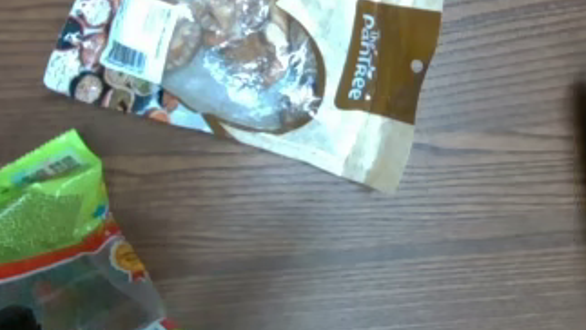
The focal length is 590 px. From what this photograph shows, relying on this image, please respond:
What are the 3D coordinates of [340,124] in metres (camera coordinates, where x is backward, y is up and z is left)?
(-0.368, 0.026, -0.030)

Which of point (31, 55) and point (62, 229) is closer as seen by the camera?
point (62, 229)

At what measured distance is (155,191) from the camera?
1.247 feet

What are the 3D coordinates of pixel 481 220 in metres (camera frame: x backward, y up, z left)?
(-0.394, -0.037, -0.129)

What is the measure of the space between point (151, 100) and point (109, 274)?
4.13 inches

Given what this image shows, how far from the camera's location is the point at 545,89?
1.299ft

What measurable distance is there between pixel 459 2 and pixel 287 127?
14.8 centimetres

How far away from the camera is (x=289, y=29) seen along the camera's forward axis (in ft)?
1.163

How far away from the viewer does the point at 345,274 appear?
0.388m

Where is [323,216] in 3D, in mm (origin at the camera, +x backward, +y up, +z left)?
(-387, -33, -21)

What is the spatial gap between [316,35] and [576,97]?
0.193 meters

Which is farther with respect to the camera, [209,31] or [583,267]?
[583,267]

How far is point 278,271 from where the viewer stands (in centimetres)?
38.5

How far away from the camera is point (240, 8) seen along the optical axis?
13.78 inches

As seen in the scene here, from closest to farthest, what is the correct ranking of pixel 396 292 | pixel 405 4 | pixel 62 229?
pixel 62 229, pixel 405 4, pixel 396 292

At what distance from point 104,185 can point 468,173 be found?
23.6 cm

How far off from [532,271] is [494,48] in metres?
0.156

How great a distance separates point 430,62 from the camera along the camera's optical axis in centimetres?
39.1

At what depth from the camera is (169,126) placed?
380 mm

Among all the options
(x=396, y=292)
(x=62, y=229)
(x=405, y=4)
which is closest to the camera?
(x=62, y=229)

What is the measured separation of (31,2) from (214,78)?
12.7 centimetres

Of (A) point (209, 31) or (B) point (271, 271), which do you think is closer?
(A) point (209, 31)

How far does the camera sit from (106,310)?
0.326m
